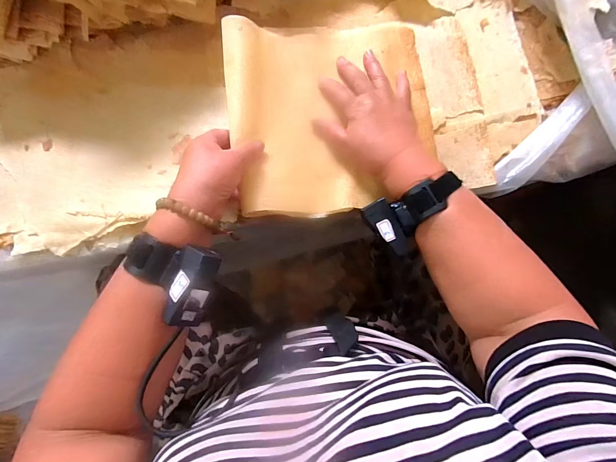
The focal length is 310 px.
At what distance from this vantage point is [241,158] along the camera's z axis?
0.332m

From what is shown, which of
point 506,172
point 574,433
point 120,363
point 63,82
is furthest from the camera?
point 63,82

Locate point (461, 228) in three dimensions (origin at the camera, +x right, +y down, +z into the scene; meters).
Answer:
(0.155, -0.003, 0.311)

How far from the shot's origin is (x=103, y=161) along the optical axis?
0.419 m

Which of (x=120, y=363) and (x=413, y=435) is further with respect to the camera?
(x=120, y=363)

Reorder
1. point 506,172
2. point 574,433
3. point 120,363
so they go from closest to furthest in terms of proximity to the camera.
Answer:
point 574,433
point 120,363
point 506,172

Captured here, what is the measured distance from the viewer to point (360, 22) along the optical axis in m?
0.448

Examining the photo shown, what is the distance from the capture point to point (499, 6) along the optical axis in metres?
0.447

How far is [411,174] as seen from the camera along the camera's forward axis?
331 mm

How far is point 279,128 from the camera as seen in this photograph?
1.275 ft

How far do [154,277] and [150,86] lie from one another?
310 mm

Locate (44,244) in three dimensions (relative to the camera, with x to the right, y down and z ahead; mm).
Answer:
(-344, 18, 406)

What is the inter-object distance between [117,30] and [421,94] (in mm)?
451

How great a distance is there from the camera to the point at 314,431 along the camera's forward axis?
23.0 centimetres

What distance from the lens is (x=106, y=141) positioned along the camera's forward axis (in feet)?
1.405

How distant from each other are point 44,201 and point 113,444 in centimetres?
32.9

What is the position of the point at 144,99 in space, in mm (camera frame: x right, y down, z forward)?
(-230, -185, 439)

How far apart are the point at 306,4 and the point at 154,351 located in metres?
0.489

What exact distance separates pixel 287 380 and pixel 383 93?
0.342m

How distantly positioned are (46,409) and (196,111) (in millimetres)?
359

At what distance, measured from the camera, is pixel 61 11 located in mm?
434

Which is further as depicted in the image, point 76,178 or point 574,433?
point 76,178

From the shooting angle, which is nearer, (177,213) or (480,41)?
(177,213)
